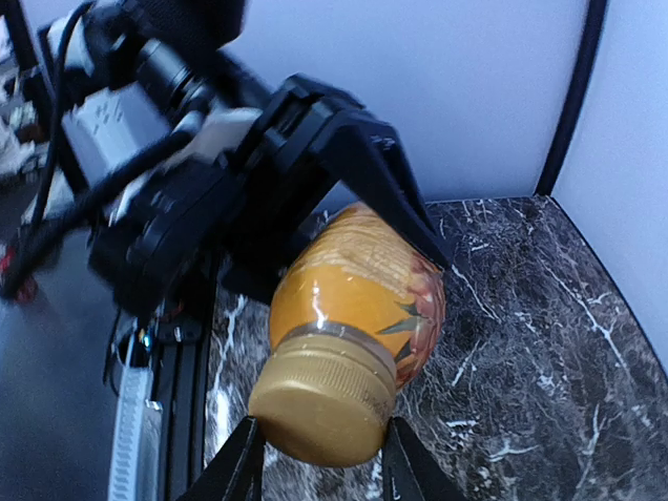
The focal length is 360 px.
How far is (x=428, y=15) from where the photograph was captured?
47.8 cm

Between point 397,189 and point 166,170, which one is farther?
point 397,189

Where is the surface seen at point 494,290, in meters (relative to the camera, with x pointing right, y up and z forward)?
(0.258, -0.064, 0.539)

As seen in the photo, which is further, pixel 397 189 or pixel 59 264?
pixel 59 264

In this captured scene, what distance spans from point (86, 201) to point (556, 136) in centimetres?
83.6

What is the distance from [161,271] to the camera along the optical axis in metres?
0.088

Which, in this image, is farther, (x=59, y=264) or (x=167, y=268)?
(x=59, y=264)

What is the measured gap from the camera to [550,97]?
59.8 cm

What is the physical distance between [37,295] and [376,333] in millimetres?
714

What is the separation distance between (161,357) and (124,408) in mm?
93

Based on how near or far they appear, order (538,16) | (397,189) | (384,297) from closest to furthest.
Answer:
(384,297)
(397,189)
(538,16)

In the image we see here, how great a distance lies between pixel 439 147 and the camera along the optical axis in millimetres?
663

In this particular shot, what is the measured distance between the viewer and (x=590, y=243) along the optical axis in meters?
0.625

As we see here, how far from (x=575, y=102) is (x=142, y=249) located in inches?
31.44

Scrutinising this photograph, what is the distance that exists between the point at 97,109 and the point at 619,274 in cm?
88.8

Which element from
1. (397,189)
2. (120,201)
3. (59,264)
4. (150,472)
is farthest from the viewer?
(59,264)

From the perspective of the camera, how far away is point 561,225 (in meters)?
0.645

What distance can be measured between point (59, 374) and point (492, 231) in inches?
30.87

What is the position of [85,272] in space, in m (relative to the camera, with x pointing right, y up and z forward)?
(-0.466, -0.042, 0.565)

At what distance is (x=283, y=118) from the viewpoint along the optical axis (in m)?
0.137

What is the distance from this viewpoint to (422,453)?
2.84 inches

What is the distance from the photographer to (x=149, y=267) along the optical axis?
0.278 feet

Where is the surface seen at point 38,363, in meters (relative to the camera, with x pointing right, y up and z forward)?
(-0.479, -0.185, 0.427)
